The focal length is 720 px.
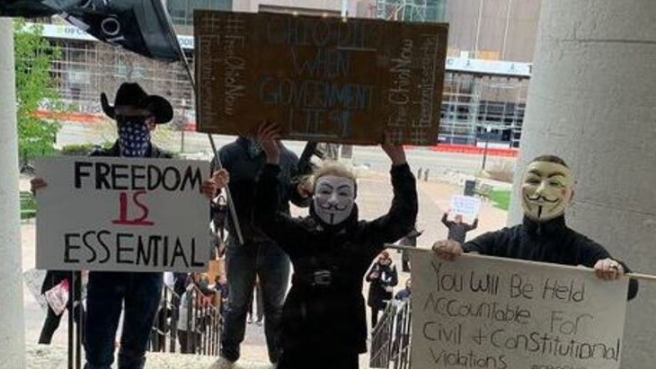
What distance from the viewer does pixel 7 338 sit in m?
2.72

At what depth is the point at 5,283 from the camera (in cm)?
272

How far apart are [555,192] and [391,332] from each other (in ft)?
2.37

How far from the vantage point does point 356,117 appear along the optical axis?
7.34 ft

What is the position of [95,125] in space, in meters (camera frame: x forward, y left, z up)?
(2.36, 0.76, 0.19)

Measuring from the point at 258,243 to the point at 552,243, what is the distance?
0.97 m

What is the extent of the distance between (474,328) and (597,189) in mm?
656

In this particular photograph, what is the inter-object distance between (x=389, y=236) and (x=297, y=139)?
42 centimetres

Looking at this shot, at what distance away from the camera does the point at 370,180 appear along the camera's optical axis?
228cm

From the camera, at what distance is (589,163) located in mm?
2467

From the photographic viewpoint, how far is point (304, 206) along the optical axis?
235 centimetres

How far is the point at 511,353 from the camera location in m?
2.25

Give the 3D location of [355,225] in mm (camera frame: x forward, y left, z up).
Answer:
(2256, -86, -134)

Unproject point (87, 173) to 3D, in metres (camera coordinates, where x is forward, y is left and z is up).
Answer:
(2.31, 0.77, 0.03)

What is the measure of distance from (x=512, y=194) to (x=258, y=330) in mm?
997

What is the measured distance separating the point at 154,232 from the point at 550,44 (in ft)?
4.75

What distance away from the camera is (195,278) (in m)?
2.44

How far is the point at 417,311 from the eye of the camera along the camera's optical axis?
2.31 m
